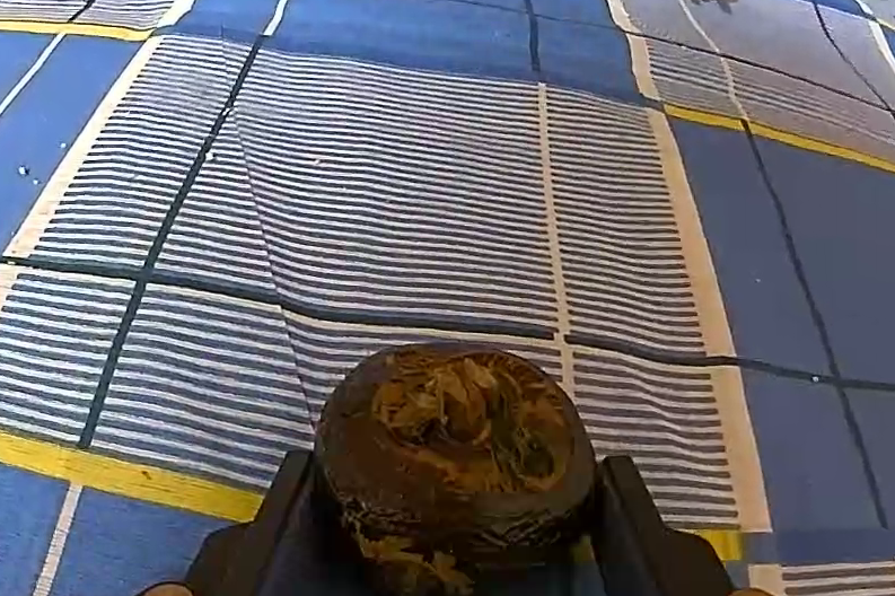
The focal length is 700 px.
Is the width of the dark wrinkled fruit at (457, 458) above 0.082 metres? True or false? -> false
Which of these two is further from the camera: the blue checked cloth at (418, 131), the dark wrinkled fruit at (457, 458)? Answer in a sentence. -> Given the blue checked cloth at (418, 131) and the dark wrinkled fruit at (457, 458), the farther one from the lens is the blue checked cloth.
